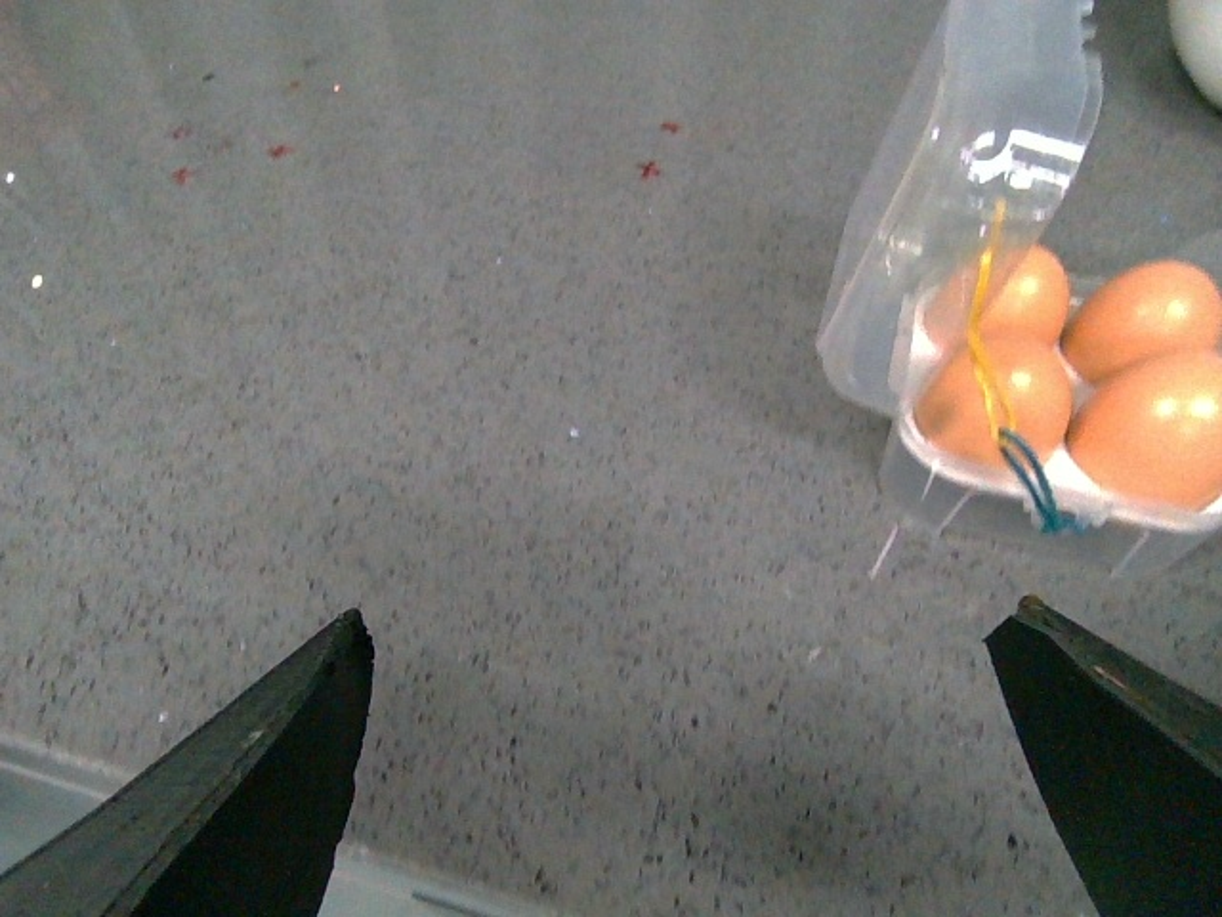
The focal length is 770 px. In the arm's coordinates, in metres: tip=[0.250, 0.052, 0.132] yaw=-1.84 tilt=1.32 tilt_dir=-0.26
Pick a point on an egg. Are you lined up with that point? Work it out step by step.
Egg: pixel (1148, 430)
Where the gripper would land if lowered straight down: (663, 899)
Error right in the image: about 0.137 m
Error up in the image: about 0.098 m
Image right, in the arm's axes = (cos(yaw), sin(yaw)) = (cos(-1.84), sin(-1.84)) = (-0.266, -0.964)
Image up, in the arm's axes = (-sin(yaw), cos(yaw)) = (0.964, -0.266)
Move = error right * image right + error up * image up = 0.137 * (-0.266, -0.964) + 0.098 * (0.964, -0.266) = (0.058, -0.158) m
New position = tip + move = (0.250, 0.052) + (0.058, -0.158) = (0.308, -0.106) m
Length of the move = sqrt(0.058^2 + (-0.158)^2) = 0.168 m
Lined up (within 0.02 m)? 0.168 >= 0.02, so no
